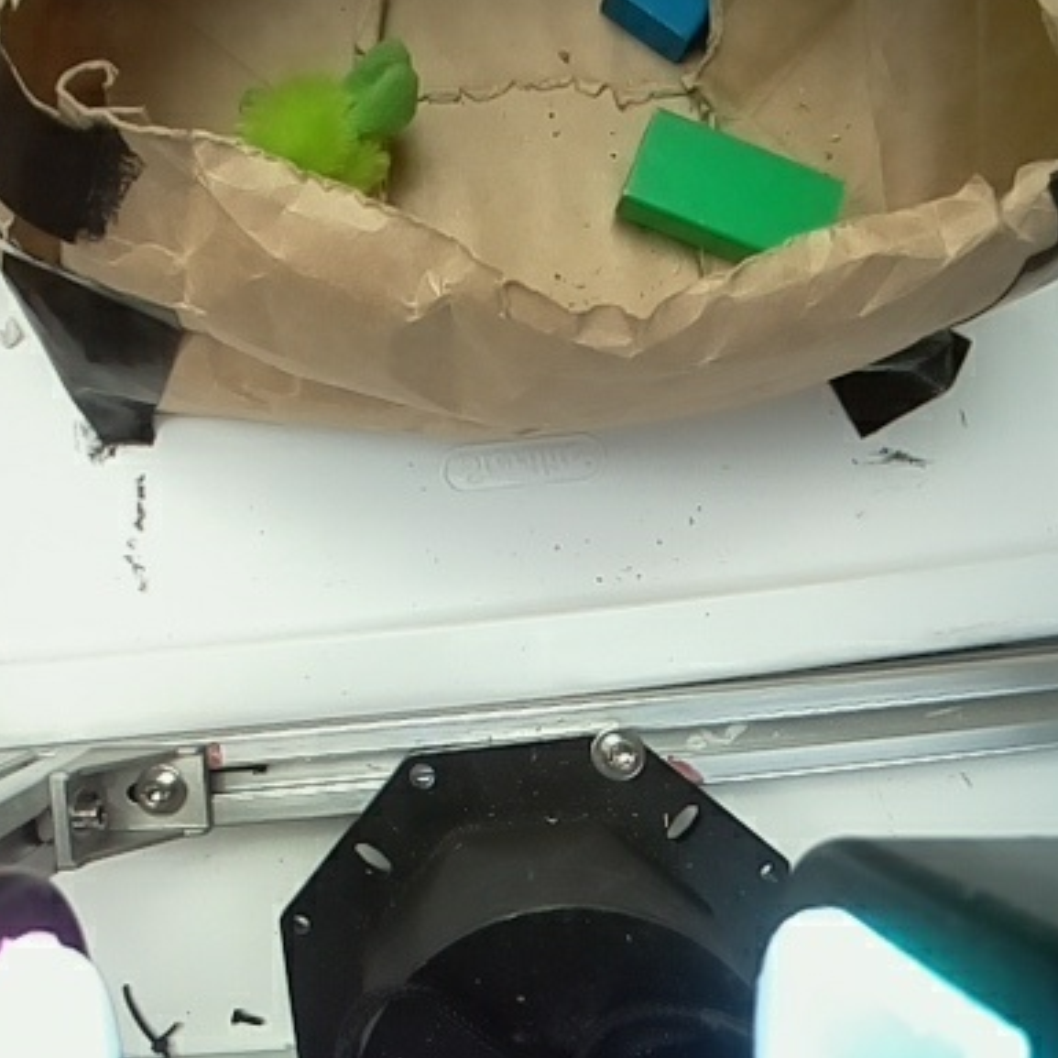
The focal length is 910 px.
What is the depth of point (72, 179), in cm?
15.8
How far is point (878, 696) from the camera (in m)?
0.275
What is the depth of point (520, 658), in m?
0.281
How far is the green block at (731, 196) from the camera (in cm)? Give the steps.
Physical span: about 3.2 cm
Edges: (711, 250), (752, 145)
Apparent span = sqrt((752 - 711)^2 + (250 - 145)^2) = 113 px
Distance from the camera = focal length * physical span / apparent span = 910 * 3.2 / 113 = 25.8 cm
